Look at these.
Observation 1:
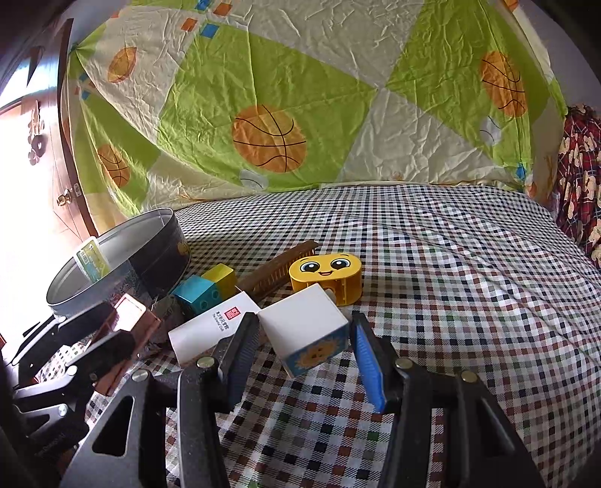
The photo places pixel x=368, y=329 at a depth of 3.9 inches.
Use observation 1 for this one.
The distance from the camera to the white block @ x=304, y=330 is 4.2 inches.
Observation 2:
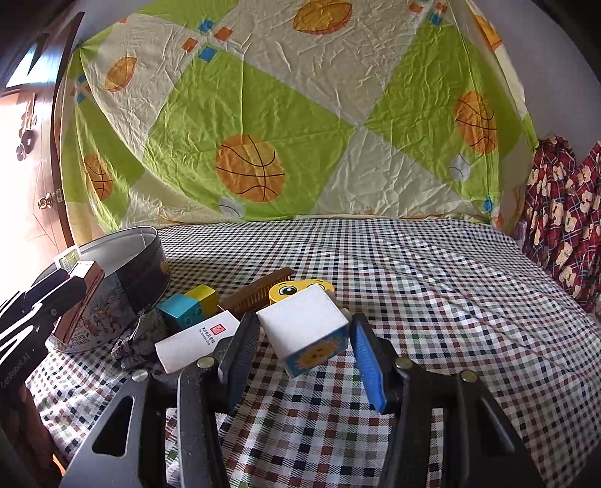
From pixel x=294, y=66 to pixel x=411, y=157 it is 12.4 inches.
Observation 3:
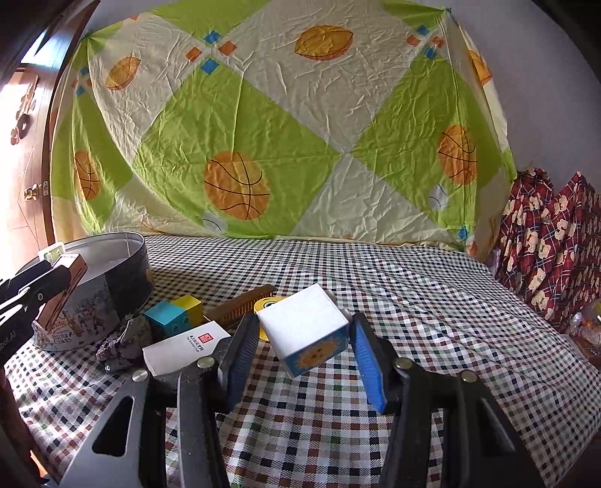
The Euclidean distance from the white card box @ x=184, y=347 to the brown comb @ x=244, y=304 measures 3.6 inches.
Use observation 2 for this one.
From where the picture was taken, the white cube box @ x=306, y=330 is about 4.2 inches away.
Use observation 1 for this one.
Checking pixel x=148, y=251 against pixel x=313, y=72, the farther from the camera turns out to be pixel x=313, y=72.
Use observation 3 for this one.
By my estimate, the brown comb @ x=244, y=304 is 9.5 inches from the camera.
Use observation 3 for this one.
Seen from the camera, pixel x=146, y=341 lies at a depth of 6.5 inches.
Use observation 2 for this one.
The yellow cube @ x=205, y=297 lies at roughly 8.8 inches from the camera.
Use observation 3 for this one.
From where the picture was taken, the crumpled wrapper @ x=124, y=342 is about 5.6 inches away.
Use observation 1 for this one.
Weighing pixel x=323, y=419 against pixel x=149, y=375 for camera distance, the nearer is pixel x=149, y=375.
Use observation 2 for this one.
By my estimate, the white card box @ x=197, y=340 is 6.4 inches from the camera.
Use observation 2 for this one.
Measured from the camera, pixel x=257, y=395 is 5.7 inches away.
